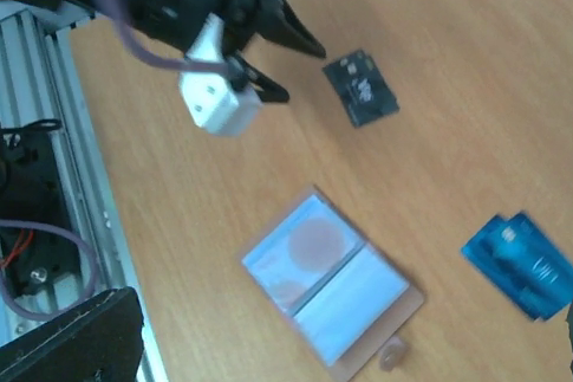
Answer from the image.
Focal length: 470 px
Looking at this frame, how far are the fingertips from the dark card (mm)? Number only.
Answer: 447
